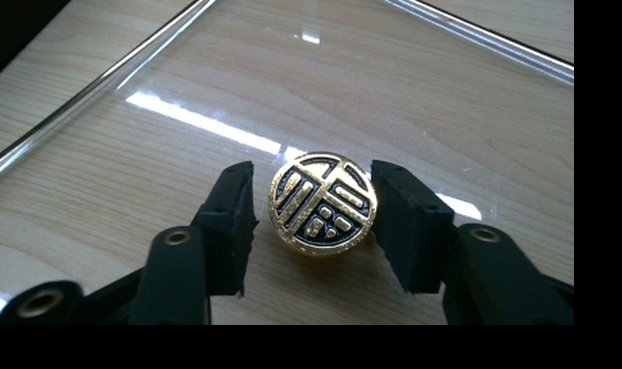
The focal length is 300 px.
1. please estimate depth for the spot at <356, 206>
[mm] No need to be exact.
82 mm.
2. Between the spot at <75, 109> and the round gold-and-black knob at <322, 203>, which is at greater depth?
The spot at <75, 109>.
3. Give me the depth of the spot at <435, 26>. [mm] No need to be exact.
157 mm.
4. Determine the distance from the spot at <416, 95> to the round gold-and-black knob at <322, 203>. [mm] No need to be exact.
89 mm.
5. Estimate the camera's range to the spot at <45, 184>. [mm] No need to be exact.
129 mm.
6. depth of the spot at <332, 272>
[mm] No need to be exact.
109 mm.
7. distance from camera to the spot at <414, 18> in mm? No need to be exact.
160 mm.
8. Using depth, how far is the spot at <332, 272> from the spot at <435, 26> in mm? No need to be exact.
139 mm.
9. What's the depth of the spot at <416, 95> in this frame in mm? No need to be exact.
140 mm.
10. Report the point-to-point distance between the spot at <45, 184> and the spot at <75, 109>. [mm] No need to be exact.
40 mm.
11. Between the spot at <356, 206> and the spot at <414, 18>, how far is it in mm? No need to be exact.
130 mm.
